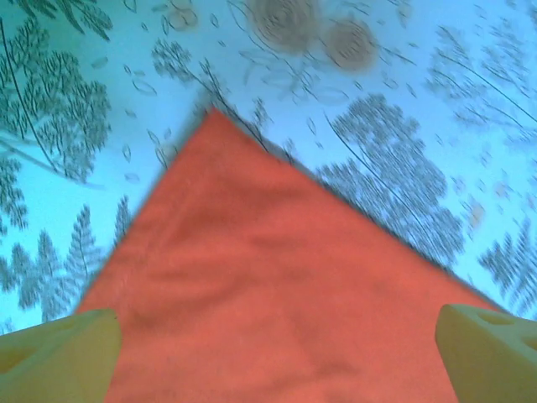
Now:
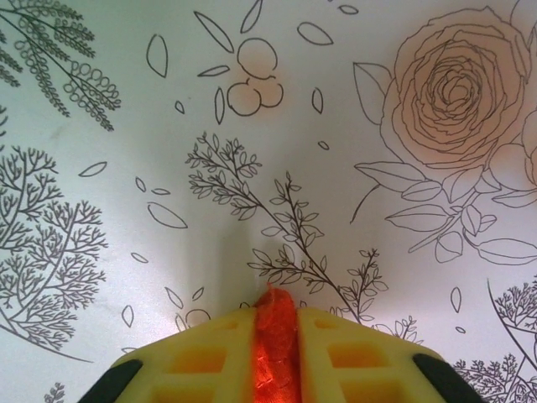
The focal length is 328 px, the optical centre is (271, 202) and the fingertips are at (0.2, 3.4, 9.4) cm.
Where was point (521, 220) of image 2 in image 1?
[331, 78]
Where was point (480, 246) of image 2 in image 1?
[315, 94]
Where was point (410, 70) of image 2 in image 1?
[256, 4]
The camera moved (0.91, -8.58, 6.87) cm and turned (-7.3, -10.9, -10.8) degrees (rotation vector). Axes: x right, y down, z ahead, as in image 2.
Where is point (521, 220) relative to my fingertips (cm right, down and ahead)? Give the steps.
Match in image 1: (331, 78)
Lens distortion: small
With the camera's turn undone = (331, 78) rotated by (7.3, 10.9, 10.8) degrees = (434, 39)
Shift in y = 39 - 220 = -181 px
Pixels from centre = 39 - 202 = -163 px
Depth = (focal length * move down - pixels from centre * move ahead) / shift = (328 * (-8.58) - (-163) * 6.87) / (-181) = (-2814.24 - (-1119.81)) / (-181) = -1694.43 / (-181) = 9.4 cm
Right of the camera = (x - centre x) * depth / focal length = (521 - 271) * 9.4 / 328 = 7.2 cm
Down from the camera = (y - centre y) * depth / focal length = (220 - 202) * 9.4 / 328 = 0.5 cm
Offset = (right, down, depth) - fingertips = (7.2, 0.5, 9.4) - (0.2, 3.4, 9.4) = (7.0, -2.9, 0.0) cm
Would closing now pinch that exact spot? no
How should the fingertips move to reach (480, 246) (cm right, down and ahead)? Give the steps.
Match in image 1: (315, 94)
Lens distortion: small
With the camera's turn undone = (315, 94) rotated by (7.3, 10.9, 10.8) degrees = (411, 56)
Shift in y = 56 - 246 = -190 px
Pixels from centre = 56 - 202 = -146 px
Depth = (focal length * move down - pixels from centre * move ahead) / shift = (328 * (-8.58) - (-146) * 6.87) / (-190) = (-2814.24 - (-1003.02)) / (-190) = -1811.22 / (-190) = 9.5 cm
Right of the camera = (x - centre x) * depth / focal length = (480 - 271) * 9.5 / 328 = 6.1 cm
Down from the camera = (y - centre y) * depth / focal length = (246 - 202) * 9.5 / 328 = 1.3 cm
Offset = (right, down, depth) - fingertips = (6.1, 1.3, 9.5) - (0.2, 3.4, 9.4) = (5.9, -2.1, 0.1) cm
Would closing now pinch that exact spot? no
